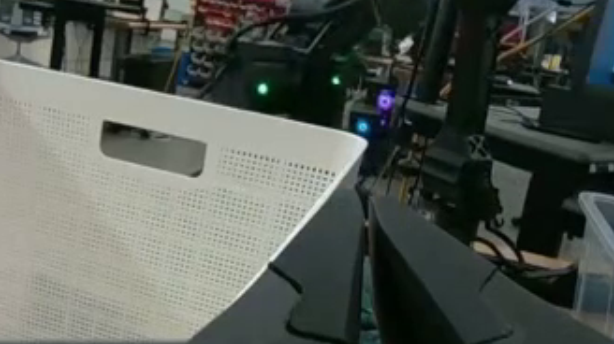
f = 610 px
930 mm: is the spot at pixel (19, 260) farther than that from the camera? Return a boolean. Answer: false
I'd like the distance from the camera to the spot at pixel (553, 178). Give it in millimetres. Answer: The spot at pixel (553, 178) sits about 1057 mm away.
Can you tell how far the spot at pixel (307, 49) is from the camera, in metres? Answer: Close to 0.542 m.
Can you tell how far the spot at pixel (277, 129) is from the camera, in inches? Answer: Estimated at 15.2 in.
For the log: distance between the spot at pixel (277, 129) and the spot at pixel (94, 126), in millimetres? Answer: Somewhere around 139 mm.
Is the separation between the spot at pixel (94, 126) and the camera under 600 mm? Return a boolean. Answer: true
